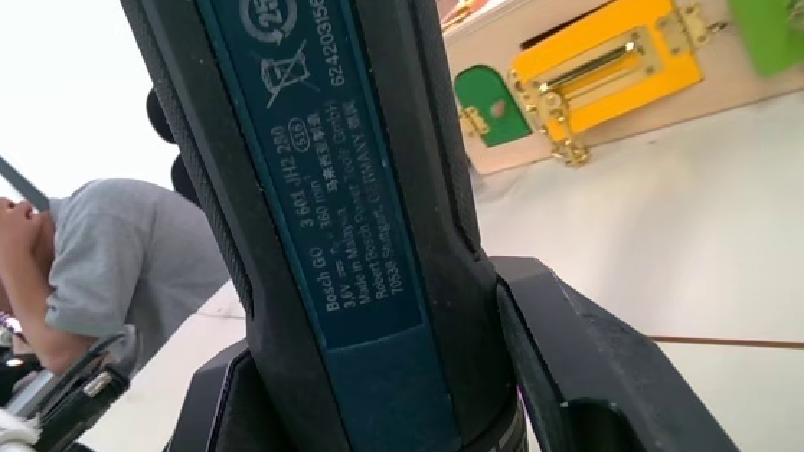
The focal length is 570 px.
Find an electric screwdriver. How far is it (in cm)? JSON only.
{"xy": [296, 55], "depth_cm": 5.8}
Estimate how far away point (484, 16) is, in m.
0.398
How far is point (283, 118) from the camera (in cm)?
5.9
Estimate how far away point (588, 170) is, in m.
0.411
